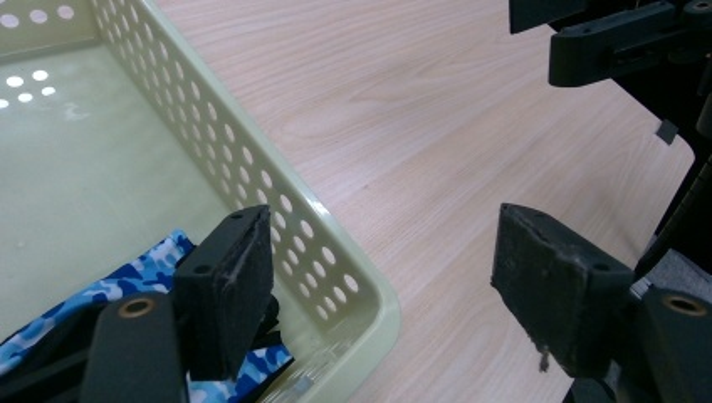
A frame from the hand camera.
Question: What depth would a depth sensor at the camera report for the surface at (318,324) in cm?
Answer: The camera sees the surface at (318,324) at a depth of 19.9 cm.

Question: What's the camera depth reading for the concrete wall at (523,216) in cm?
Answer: This photo doesn't show any concrete wall.

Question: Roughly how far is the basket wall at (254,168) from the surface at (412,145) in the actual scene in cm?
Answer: A straight line from the basket wall at (254,168) to the surface at (412,145) would be 16.7 cm long.

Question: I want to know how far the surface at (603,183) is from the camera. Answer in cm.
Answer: The range from the camera to the surface at (603,183) is 35.7 cm.

